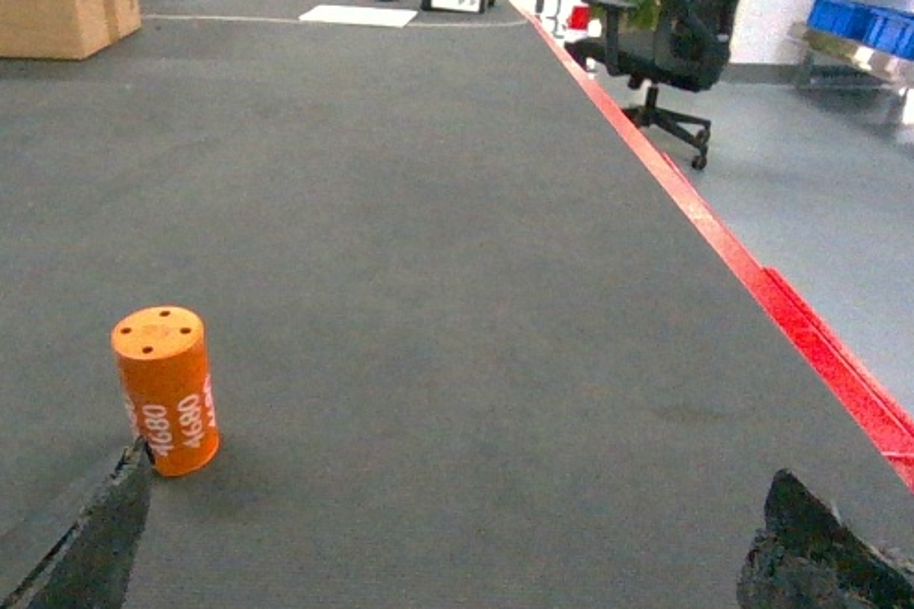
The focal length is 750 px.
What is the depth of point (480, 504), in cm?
38.3
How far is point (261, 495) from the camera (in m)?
0.39
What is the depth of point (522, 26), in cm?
142.6
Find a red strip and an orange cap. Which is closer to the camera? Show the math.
Red strip: pixel (794, 330), depth ≈ 53.5 cm
Orange cap: pixel (169, 389), depth ≈ 36.3 cm
Compare the depths: 36.3 < 53.5
Closer: orange cap
